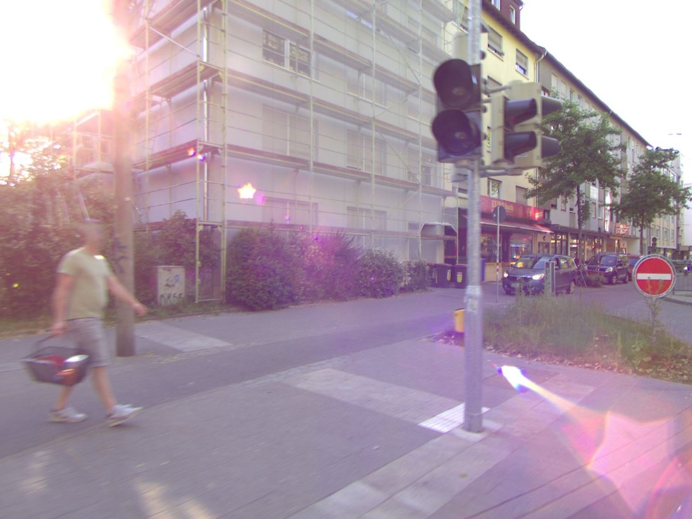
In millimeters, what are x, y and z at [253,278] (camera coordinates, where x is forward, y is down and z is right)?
(11782, 484, -2368)

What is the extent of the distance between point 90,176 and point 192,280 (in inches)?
291

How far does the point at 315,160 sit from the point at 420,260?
6.31 m

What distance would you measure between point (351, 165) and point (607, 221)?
115 ft

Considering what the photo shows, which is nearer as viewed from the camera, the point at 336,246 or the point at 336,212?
the point at 336,246

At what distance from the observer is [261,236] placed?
12294mm

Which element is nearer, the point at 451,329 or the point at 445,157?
the point at 445,157

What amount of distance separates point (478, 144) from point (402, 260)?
14.3 metres

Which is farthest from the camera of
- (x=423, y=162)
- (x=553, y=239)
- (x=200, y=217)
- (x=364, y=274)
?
(x=553, y=239)

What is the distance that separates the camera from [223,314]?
11075mm

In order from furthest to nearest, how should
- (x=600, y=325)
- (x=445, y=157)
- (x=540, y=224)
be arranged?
1. (x=540, y=224)
2. (x=600, y=325)
3. (x=445, y=157)

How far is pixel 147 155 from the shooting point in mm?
13816

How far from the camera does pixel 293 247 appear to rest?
13040 millimetres

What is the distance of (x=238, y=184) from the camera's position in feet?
44.1

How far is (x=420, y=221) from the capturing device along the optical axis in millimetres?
18871

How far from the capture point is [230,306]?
11.8m

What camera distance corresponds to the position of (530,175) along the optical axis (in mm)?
25480

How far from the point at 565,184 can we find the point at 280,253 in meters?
16.9

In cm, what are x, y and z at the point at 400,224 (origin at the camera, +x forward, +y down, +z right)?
(1936, -145, 232)

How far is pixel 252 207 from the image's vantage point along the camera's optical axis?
13.8 m

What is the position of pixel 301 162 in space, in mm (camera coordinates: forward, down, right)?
(14353, -2949, -1383)

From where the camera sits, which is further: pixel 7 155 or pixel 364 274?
pixel 7 155

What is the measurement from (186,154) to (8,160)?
26530 millimetres
